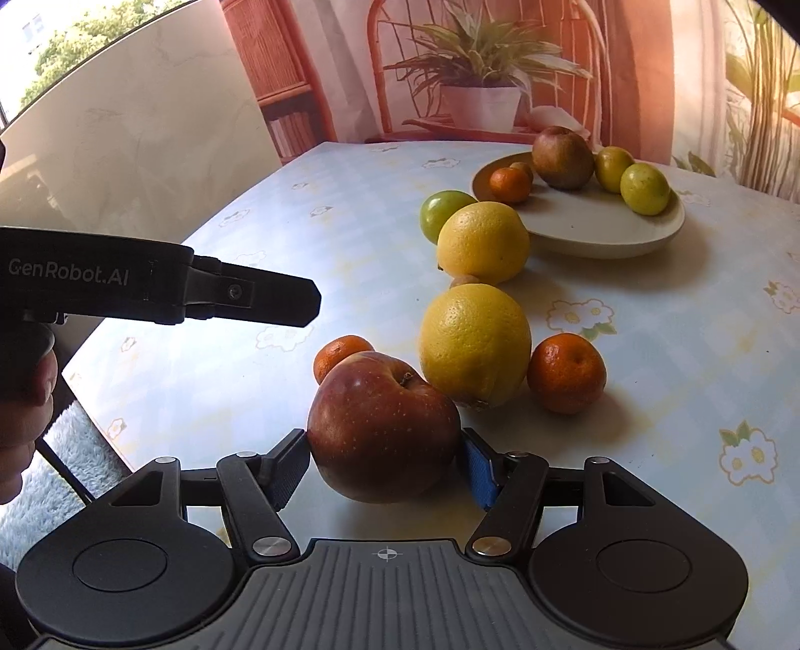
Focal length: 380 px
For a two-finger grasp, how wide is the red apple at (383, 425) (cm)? 5.3 cm
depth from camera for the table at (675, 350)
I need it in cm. 17.3 cm
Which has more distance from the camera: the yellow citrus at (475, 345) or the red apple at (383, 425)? the yellow citrus
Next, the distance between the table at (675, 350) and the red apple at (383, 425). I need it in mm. 185 mm
